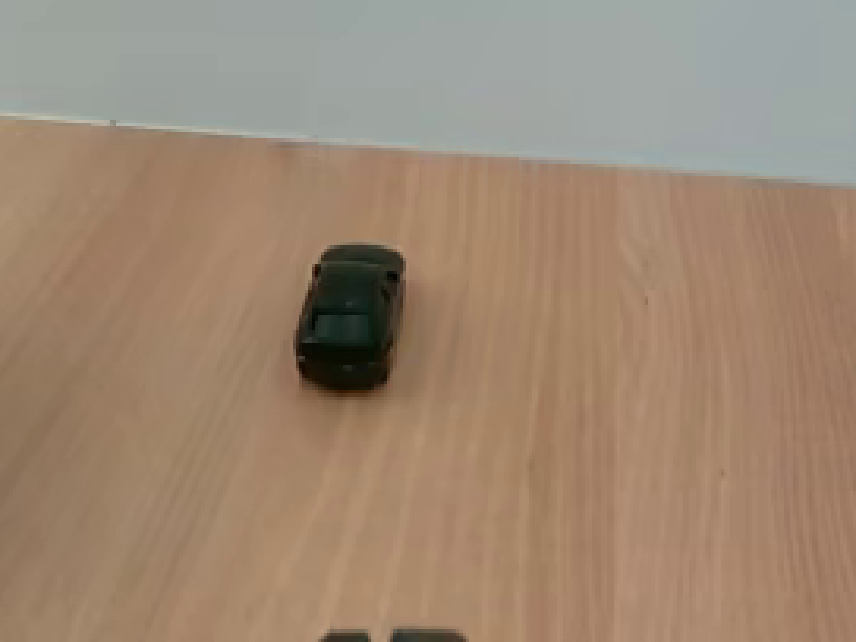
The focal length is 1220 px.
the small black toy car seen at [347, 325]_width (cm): 2.8
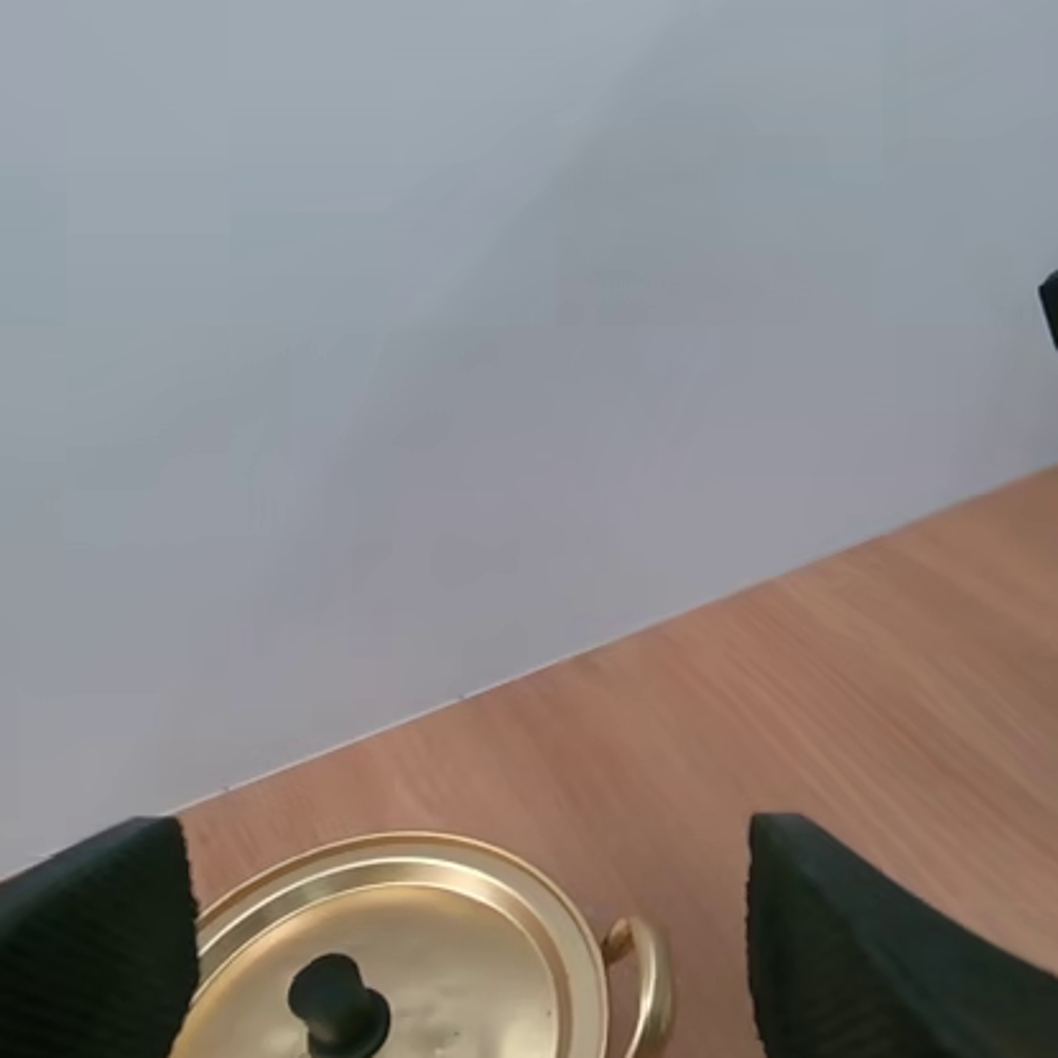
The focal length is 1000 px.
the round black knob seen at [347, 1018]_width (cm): 2.1
